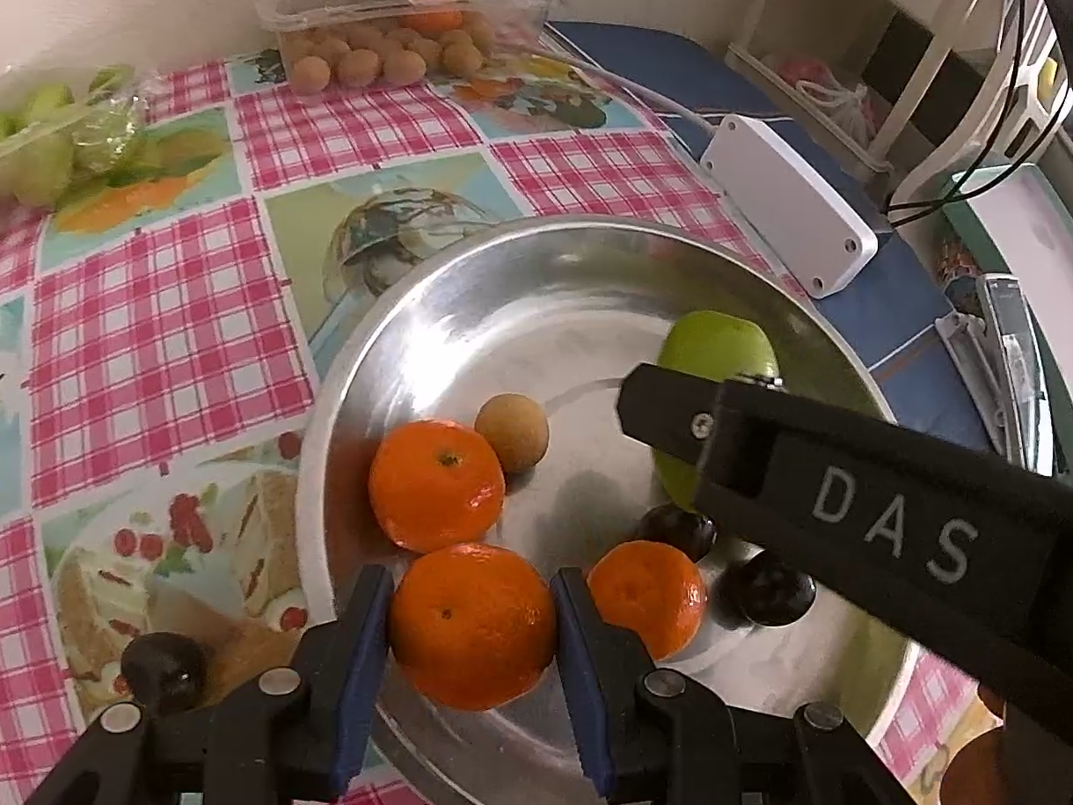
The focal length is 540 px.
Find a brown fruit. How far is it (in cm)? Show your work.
Location: (511, 423)
Opposite edges: (493, 396), (538, 461)
Apparent size = √((538 − 493)² + (461 − 396)²) = 79 px
Real size ≈ 2.5 cm
Distance from the camera = focal length × real size / apparent size = 540 × 2.5 / 79 = 17.1 cm
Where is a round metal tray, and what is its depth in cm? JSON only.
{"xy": [541, 308], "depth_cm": 20.7}
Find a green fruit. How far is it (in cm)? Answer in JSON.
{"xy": [711, 344], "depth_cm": 12.5}
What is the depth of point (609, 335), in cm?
21.2
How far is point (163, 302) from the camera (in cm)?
19.9
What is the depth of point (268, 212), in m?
0.22
